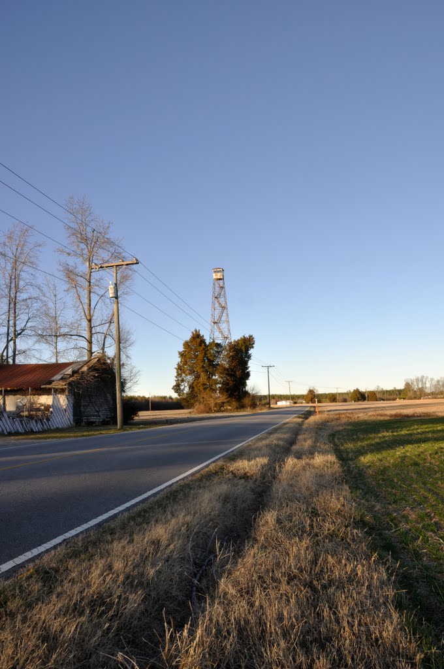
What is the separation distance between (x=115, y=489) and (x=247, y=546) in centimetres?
356

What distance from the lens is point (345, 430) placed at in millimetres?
22312

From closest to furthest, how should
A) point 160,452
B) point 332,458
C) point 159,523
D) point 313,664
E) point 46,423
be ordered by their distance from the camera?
point 313,664, point 159,523, point 332,458, point 160,452, point 46,423

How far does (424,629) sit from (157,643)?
5.66ft

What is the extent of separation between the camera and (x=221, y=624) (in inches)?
110

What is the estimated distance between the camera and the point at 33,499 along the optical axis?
21.0 ft

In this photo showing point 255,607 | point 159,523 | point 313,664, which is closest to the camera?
point 313,664

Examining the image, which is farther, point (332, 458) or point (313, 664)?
point (332, 458)

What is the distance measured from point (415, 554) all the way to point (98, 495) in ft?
14.5

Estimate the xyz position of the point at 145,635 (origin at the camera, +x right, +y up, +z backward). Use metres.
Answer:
(-0.48, -1.89, -2.83)

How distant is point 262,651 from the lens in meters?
2.49

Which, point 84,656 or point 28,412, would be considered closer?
point 84,656

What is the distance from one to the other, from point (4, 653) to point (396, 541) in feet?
13.0

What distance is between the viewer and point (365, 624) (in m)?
2.81

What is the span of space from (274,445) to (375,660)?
10.7 meters

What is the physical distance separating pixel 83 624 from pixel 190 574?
119 cm

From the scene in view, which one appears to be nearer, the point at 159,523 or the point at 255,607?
the point at 255,607

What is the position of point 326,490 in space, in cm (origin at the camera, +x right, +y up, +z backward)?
(147, -219, -633)

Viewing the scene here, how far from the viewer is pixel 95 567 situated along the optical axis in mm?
3496

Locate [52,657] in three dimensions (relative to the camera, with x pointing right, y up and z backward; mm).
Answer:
(-898, -1711, -2395)

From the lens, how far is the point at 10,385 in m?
27.5

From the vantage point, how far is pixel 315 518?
5.15m

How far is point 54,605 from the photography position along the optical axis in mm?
2906
